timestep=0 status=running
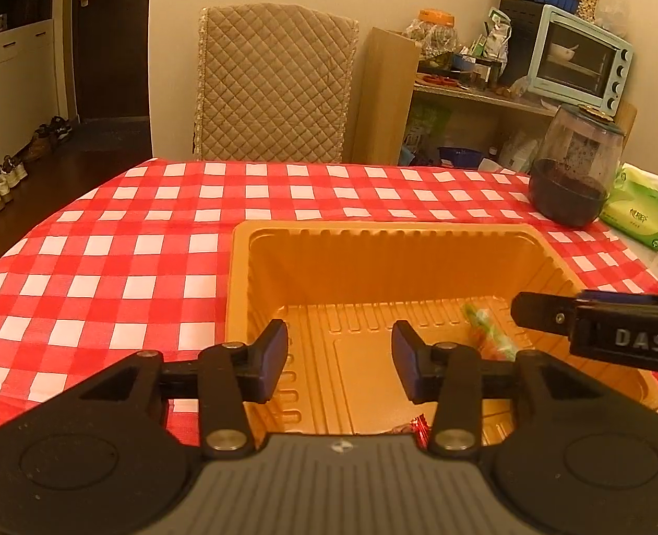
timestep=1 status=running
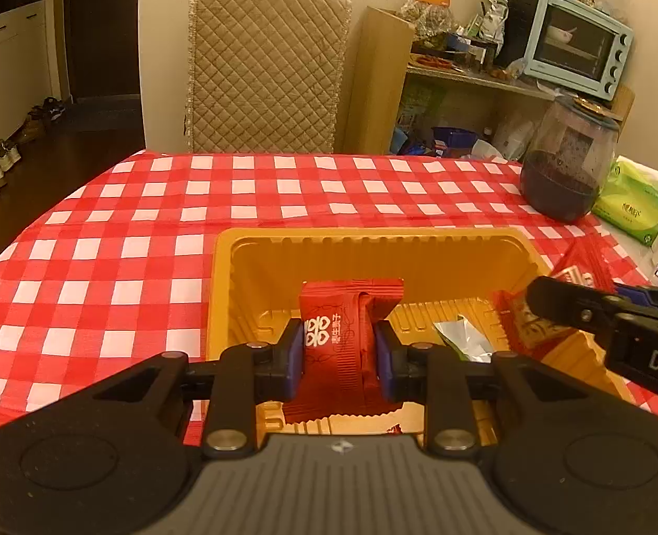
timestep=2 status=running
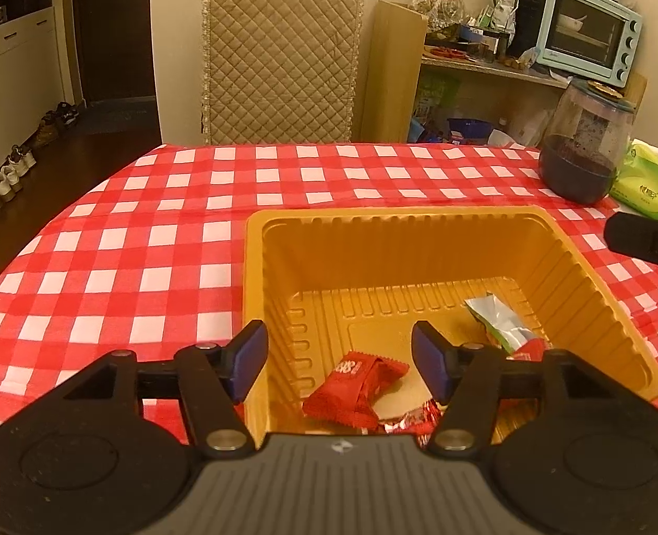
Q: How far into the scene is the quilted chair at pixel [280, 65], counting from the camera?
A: about 929 mm
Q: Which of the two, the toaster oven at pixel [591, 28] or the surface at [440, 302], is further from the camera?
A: the toaster oven at pixel [591, 28]
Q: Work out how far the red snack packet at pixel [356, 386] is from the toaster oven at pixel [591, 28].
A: about 1327 mm
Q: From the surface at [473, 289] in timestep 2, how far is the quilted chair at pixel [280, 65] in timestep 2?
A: about 853 mm
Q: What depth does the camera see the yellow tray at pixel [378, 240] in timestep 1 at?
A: about 304 mm
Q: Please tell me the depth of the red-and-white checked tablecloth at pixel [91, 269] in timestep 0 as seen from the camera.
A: about 310 mm
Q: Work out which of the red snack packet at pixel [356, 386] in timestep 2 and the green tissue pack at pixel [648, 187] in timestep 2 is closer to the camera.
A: the red snack packet
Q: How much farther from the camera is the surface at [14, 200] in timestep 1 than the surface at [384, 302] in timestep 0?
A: 1175 mm
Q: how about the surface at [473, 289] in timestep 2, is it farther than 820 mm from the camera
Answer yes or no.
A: no
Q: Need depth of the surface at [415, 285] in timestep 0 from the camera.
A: about 326 mm
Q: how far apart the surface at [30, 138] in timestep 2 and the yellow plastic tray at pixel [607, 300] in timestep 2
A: about 2812 mm
